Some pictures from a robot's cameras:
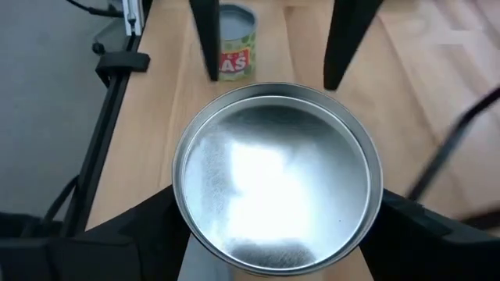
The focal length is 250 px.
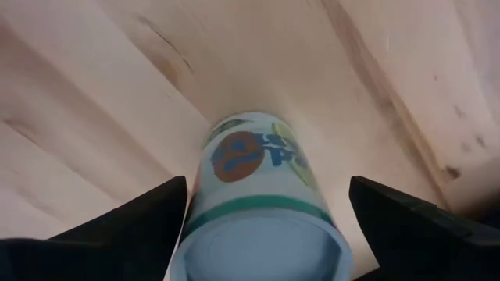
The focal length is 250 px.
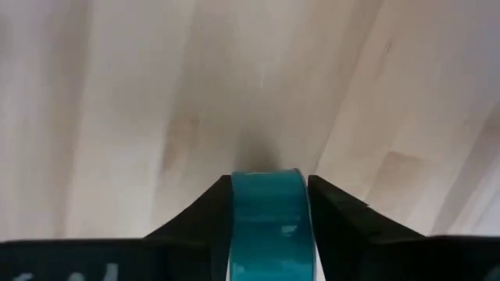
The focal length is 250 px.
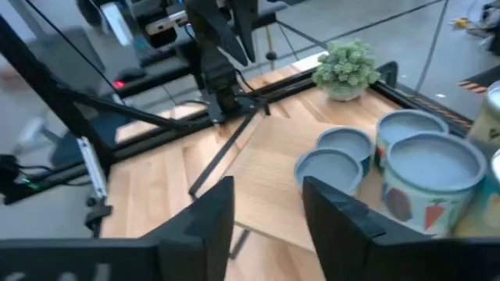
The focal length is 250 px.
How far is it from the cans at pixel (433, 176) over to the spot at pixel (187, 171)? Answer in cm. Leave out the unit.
50.2
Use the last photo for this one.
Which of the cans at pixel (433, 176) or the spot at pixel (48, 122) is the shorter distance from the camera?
cans at pixel (433, 176)
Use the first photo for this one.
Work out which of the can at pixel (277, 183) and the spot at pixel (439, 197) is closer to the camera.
can at pixel (277, 183)
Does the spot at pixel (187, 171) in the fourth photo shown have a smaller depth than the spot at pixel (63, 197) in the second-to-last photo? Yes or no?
no
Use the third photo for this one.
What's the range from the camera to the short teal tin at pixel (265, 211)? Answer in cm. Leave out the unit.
9.1
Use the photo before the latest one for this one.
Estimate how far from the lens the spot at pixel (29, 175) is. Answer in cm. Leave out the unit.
12.8
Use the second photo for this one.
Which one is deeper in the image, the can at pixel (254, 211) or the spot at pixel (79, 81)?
spot at pixel (79, 81)
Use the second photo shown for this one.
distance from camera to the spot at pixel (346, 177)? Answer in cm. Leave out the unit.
17.3
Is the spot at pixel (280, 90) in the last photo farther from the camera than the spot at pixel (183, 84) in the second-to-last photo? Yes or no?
yes
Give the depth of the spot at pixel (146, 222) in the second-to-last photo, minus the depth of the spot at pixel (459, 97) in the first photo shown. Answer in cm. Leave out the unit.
-14.0
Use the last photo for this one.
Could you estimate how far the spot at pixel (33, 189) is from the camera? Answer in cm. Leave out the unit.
67.4
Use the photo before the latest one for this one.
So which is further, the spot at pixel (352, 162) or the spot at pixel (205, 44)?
spot at pixel (352, 162)
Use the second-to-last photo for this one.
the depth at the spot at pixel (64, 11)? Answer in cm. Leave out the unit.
10.8
